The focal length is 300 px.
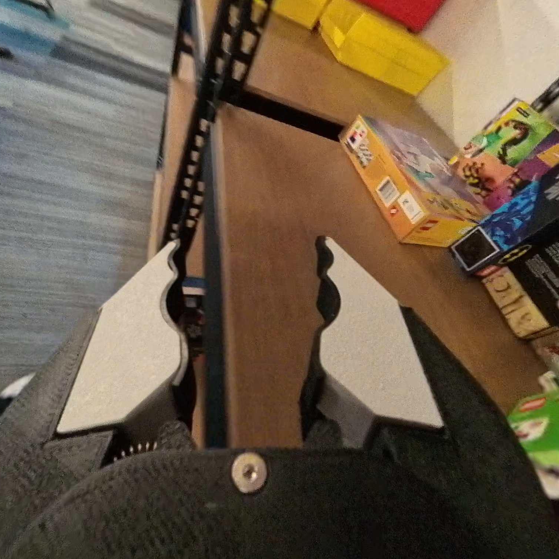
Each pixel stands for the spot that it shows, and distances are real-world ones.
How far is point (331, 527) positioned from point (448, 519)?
18 millimetres

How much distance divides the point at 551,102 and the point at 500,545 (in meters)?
0.782

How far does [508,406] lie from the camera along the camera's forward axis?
0.281m

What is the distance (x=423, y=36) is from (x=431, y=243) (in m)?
0.842

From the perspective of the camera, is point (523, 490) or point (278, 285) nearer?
point (523, 490)

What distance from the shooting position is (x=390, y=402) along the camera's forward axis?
0.226 ft

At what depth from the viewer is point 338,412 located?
0.237 ft

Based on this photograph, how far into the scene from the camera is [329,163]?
392mm

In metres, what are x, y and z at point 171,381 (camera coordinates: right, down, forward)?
(-0.026, 0.024, 0.069)

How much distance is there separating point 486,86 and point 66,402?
0.935 metres

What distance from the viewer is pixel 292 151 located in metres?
0.367

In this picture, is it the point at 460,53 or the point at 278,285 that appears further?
the point at 460,53

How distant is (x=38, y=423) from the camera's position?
2.31 inches

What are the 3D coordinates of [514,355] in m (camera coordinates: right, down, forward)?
(0.236, 0.074, 0.328)

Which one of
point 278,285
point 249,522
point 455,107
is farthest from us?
point 455,107

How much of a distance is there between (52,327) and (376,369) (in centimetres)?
146.8

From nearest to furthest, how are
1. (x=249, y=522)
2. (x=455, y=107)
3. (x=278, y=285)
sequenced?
(x=249, y=522) < (x=278, y=285) < (x=455, y=107)

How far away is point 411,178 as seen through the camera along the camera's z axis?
0.356m

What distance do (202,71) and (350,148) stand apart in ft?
0.785

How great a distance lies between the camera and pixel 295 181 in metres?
0.333

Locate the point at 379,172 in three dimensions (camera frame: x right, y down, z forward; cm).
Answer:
(12.4, -13.8, 38.0)

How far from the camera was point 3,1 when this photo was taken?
7.409ft
